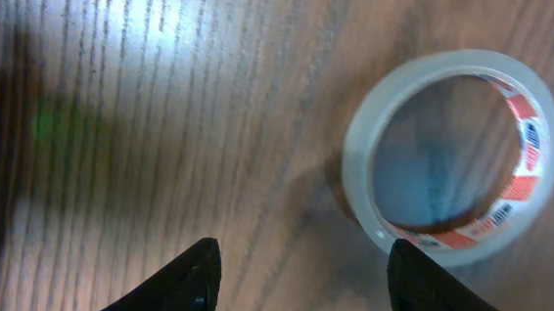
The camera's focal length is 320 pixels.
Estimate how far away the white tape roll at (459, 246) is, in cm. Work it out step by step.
Real size ≈ 9.2 cm
Edges: (452, 52), (452, 265)
Apparent size = 265 − 52 = 213 px
Depth = focal length × real size ÷ apparent size = 320 × 9.2 ÷ 213 = 13.8 cm
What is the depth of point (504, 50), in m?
0.135
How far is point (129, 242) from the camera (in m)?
0.135
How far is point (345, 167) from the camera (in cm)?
13.5
